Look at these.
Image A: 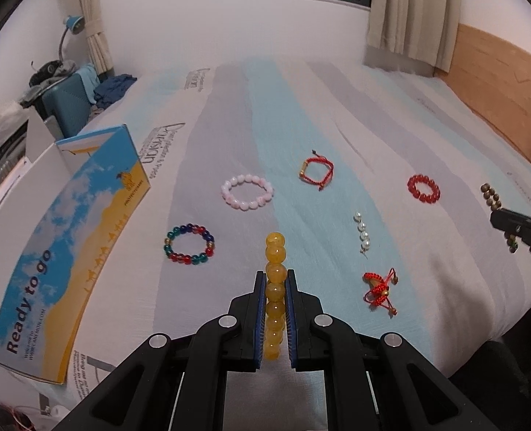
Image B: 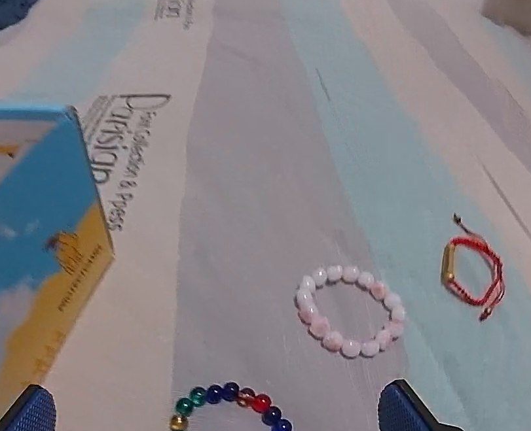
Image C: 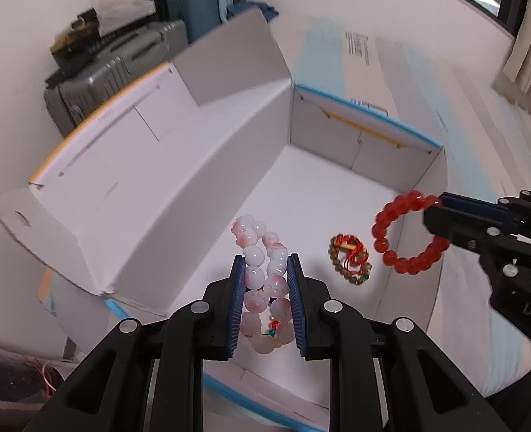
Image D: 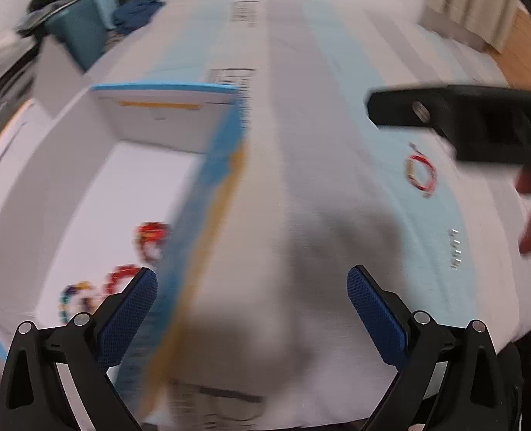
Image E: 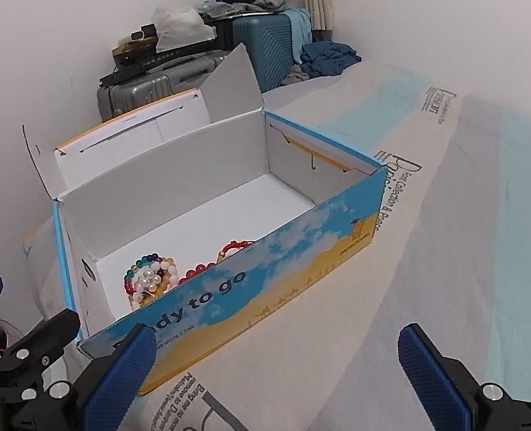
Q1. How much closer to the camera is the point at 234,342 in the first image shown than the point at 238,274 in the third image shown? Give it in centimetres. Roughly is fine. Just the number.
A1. 4

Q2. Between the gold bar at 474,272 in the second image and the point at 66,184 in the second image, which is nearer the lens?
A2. point at 66,184 in the second image

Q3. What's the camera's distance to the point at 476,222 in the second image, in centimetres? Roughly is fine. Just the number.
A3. 35

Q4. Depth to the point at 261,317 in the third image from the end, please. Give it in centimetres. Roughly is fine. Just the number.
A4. 12

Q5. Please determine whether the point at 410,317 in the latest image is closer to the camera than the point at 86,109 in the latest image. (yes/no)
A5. yes

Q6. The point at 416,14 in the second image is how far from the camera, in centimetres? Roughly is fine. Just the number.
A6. 91

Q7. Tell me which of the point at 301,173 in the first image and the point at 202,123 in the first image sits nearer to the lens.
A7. point at 301,173 in the first image

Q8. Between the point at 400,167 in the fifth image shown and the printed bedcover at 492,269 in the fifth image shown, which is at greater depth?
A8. point at 400,167 in the fifth image shown

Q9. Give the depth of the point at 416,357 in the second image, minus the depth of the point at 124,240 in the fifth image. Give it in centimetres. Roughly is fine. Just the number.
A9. -17

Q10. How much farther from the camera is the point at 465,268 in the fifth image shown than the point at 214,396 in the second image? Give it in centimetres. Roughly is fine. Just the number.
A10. 14

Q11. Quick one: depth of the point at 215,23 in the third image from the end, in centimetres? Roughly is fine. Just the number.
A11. 68

